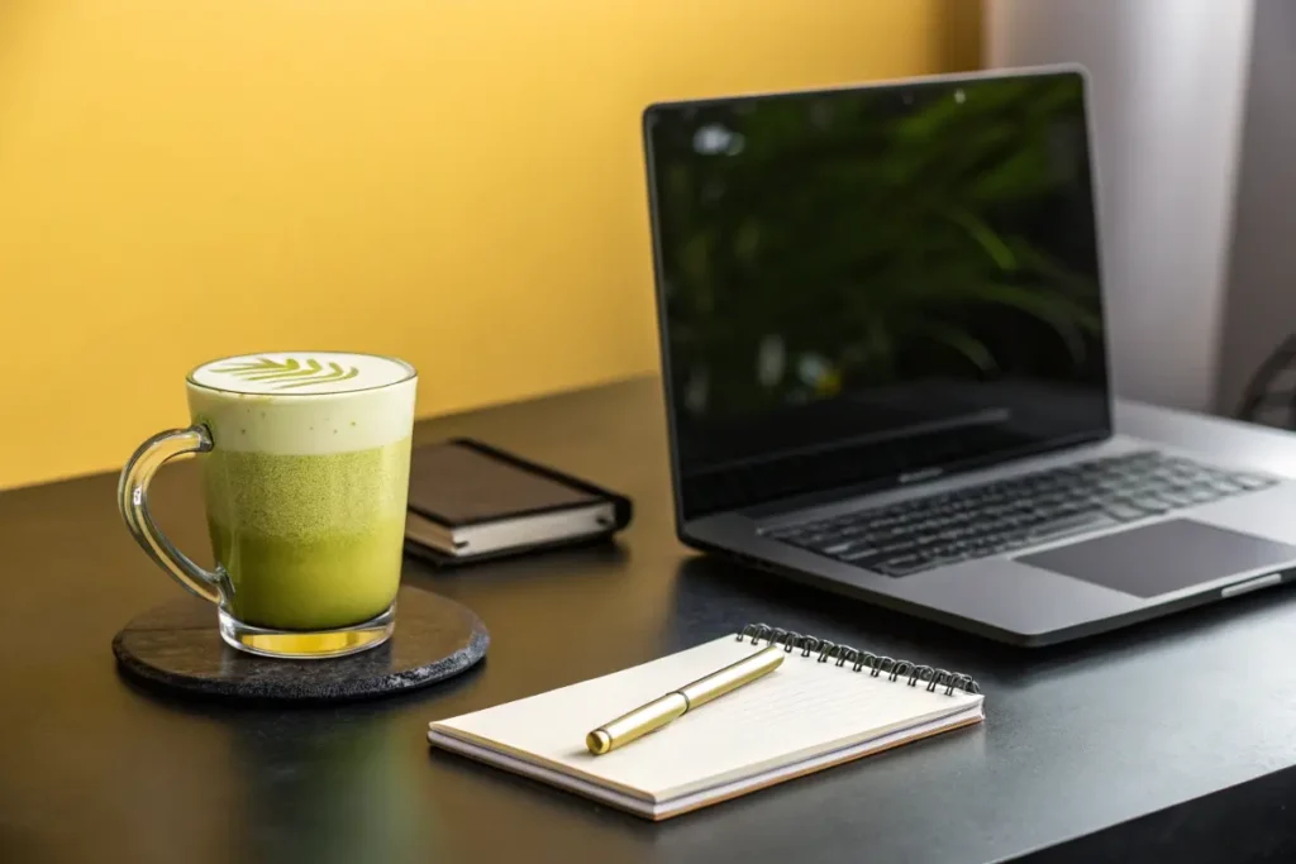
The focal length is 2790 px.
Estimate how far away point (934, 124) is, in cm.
125.4
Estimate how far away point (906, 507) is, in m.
1.196
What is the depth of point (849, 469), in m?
1.226
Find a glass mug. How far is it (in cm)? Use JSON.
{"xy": [291, 496], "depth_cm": 100.0}
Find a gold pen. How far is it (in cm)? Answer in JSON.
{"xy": [681, 700], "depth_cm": 95.7}
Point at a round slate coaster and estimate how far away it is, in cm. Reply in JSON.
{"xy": [251, 677], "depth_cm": 99.6}
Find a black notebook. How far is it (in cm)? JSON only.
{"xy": [499, 505], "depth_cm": 117.9}
